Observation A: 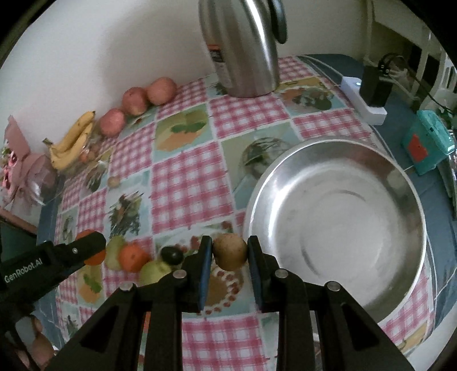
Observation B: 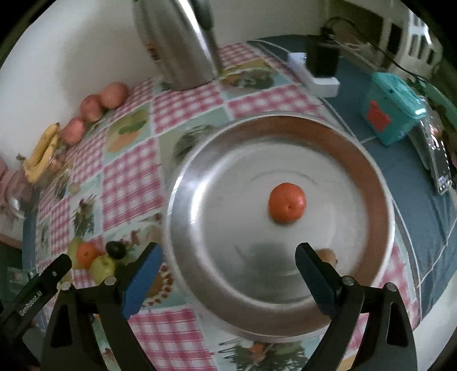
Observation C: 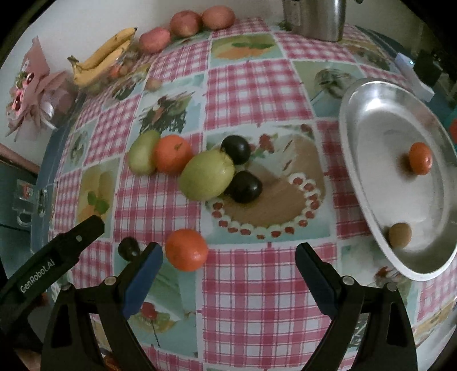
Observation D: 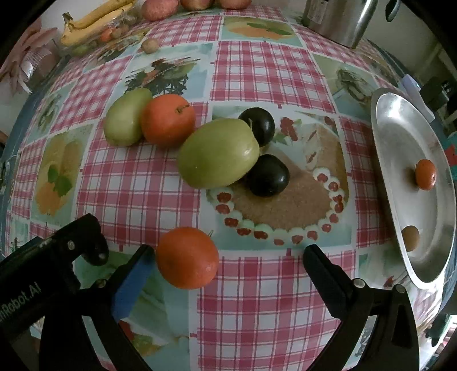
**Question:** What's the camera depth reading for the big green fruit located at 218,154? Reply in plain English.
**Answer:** 9.0 centimeters from the camera.

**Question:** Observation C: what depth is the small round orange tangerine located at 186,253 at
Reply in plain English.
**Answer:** Its depth is about 12.9 centimeters.

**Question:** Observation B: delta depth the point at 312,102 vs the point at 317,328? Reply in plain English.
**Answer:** Roughly 11.3 centimeters farther from the camera.

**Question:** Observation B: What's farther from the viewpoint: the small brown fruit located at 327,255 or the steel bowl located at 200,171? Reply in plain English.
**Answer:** I'd go with the steel bowl.

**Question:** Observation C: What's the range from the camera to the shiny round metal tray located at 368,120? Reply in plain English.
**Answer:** About 14.2 centimeters.

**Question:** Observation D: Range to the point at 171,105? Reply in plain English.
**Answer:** Maybe 9.9 centimeters.

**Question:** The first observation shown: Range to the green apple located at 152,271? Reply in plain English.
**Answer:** That's 17.5 centimeters.

